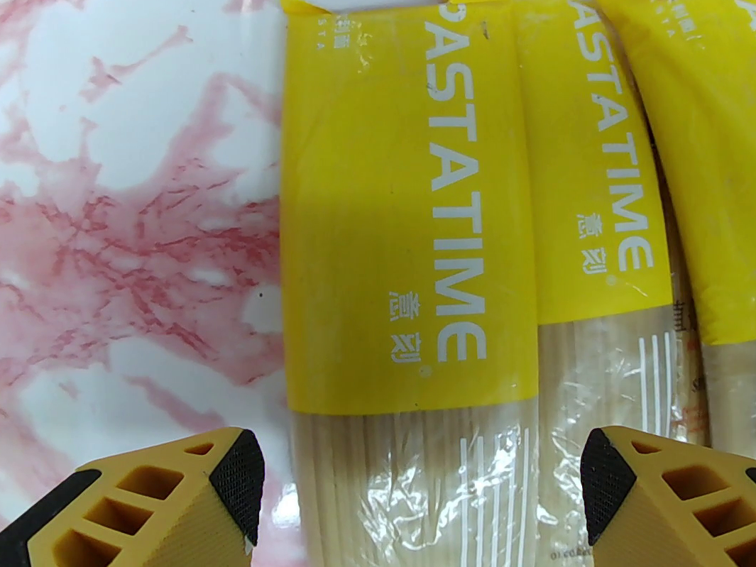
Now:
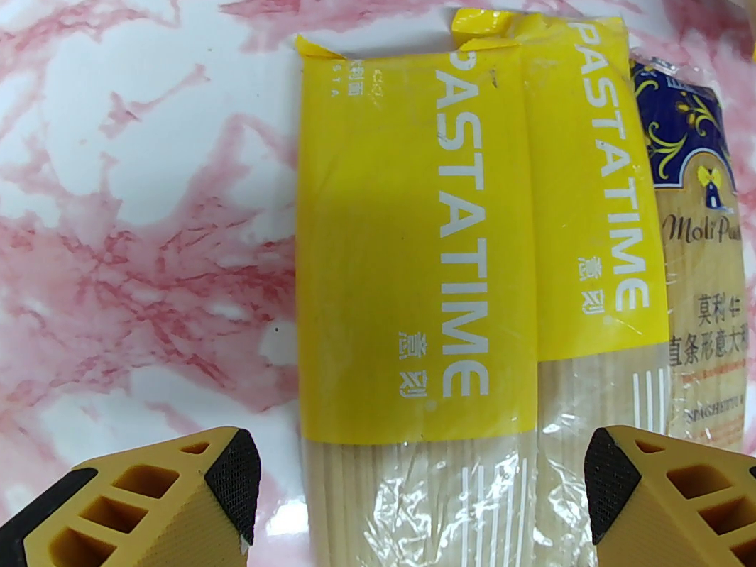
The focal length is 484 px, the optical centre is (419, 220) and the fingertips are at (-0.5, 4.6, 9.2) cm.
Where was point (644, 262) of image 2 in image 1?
[646, 219]
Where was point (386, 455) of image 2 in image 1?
[378, 426]
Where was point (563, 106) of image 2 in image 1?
[557, 60]
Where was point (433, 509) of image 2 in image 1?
[430, 485]
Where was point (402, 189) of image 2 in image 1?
[390, 141]
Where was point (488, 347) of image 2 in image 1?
[484, 307]
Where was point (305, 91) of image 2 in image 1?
[289, 47]
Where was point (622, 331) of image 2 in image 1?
[626, 292]
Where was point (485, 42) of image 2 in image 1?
out of view
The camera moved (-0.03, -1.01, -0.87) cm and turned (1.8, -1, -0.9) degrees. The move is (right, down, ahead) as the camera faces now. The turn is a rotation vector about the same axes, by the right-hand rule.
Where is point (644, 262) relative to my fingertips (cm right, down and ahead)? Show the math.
Match in image 1: (646, 219)
Lens distortion: too large to triangulate
Depth ≈ 17.7 cm
Right of the camera ≈ 9.0 cm
Down from the camera ≈ 1.7 cm
From the fingertips = (right, down, depth) − fingertips = (9.0, 1.7, 17.7) − (-0.5, 4.6, 9.2) = (9.5, -2.9, 8.5) cm
Between the fingers? no
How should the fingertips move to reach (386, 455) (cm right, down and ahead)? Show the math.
Match in image 1: (378, 426)
Lens distortion: too large to triangulate
Depth ≈ 14.4 cm
Right of the camera ≈ -1.1 cm
Down from the camera ≈ 7.7 cm
From the fingertips = (right, down, depth) − fingertips = (-1.1, 7.7, 14.4) − (-0.5, 4.6, 9.2) = (-0.6, 3.1, 5.2) cm
Between the fingers? no
